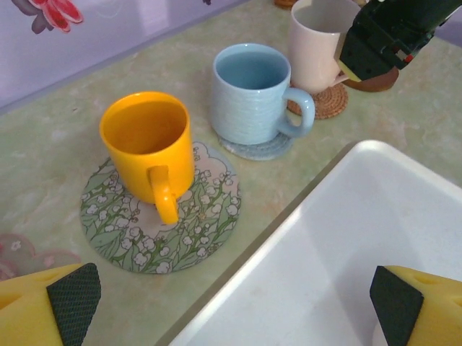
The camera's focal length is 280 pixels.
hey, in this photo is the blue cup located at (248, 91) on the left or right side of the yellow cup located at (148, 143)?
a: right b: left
a
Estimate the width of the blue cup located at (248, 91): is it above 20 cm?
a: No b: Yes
a
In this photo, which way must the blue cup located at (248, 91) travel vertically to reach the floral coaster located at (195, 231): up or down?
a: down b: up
a
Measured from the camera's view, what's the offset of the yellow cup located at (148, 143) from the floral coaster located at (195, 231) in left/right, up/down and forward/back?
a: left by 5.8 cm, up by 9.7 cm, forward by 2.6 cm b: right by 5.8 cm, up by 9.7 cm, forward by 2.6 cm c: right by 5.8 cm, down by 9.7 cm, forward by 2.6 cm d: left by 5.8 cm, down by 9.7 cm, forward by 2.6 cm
a
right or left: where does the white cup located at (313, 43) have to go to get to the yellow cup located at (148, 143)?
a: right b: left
b
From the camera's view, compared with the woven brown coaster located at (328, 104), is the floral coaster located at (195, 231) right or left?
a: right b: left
b
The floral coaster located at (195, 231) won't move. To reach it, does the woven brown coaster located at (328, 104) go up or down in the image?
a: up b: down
b
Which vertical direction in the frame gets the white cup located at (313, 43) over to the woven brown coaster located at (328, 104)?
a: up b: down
b
